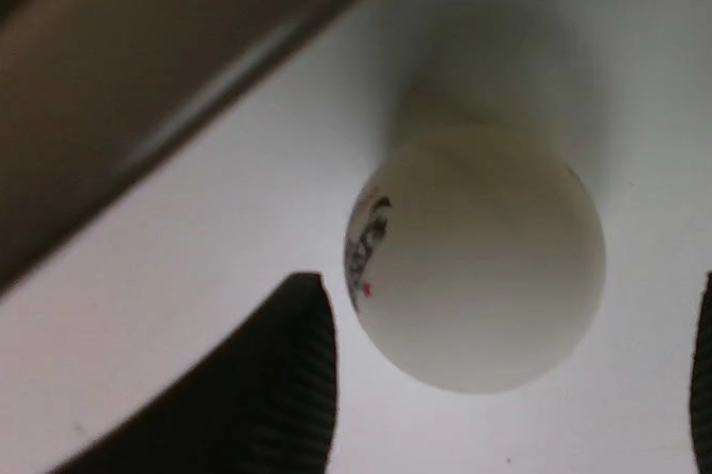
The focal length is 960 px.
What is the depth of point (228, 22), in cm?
6.6
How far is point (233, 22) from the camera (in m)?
0.066
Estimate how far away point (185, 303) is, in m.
0.168
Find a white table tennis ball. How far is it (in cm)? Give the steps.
Pixel: (473, 244)
Edge pixels: (474, 126), (474, 391)
Size in the image = 391 - 126 = 265 px
Physical size: about 3.7 cm
Distance = focal length * physical size / size in the image = 960 * 3.7 / 265 = 13.4 cm
